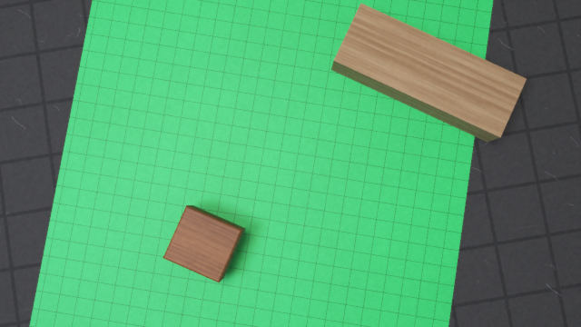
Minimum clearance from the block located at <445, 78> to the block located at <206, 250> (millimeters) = 113
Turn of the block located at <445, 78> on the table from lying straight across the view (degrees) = 25
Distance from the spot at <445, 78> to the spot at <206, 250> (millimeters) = 172
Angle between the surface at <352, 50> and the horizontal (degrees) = 0
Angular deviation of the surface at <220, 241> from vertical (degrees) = 90
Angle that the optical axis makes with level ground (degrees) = 86
